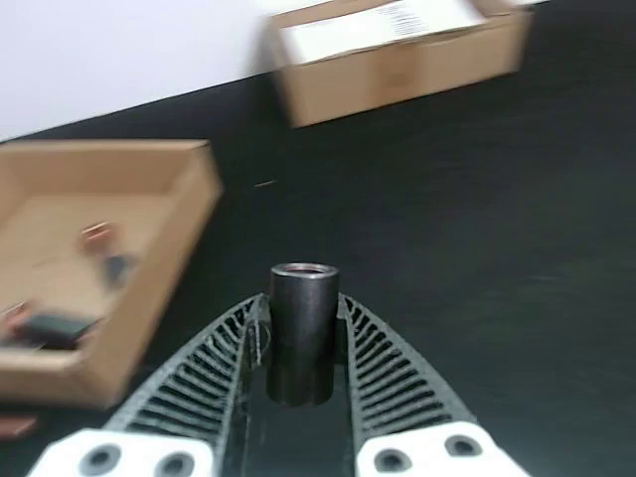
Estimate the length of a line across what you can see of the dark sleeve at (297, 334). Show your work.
Physical size ≈ 1.9 cm
Edges: (270, 334), (336, 336)
Apparent size = √((336 - 270)² + (336 - 334)²) = 66 px
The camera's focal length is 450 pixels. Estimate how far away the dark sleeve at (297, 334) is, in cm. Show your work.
Distance from the camera = focal length · physical size / apparent size = 450 · 1.9 / 66 = 13.0 cm
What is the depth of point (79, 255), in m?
0.296
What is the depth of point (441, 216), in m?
0.278
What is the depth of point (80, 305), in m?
0.266
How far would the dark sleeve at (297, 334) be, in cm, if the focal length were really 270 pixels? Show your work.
Distance from the camera = focal length · physical size / apparent size = 270 · 1.9 / 66 = 7.8 cm
